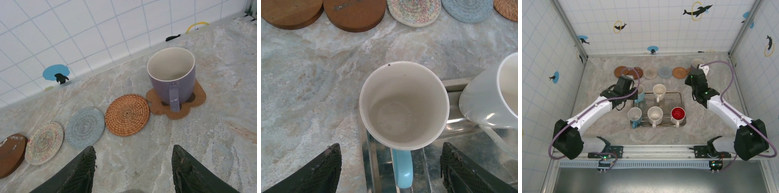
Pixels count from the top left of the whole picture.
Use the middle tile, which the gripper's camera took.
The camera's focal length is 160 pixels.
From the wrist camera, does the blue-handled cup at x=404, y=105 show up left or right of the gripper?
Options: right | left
right
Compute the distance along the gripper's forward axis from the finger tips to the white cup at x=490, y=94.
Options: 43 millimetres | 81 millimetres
81 millimetres
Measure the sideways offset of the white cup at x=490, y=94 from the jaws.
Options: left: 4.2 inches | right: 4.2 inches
right: 4.2 inches
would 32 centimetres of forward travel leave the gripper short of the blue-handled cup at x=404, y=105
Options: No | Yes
No
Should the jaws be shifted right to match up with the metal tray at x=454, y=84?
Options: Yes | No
Yes
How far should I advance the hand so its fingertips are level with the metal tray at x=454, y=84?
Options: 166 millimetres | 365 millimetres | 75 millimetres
166 millimetres
